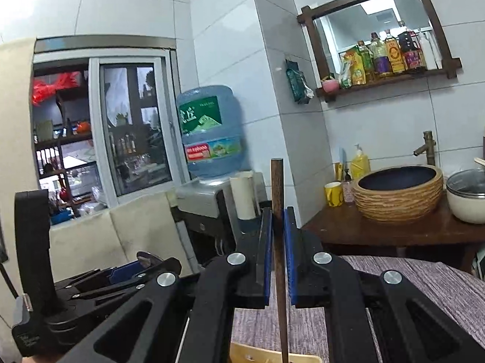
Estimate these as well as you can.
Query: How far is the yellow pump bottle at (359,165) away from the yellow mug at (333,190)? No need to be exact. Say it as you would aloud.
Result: eighteen centimetres
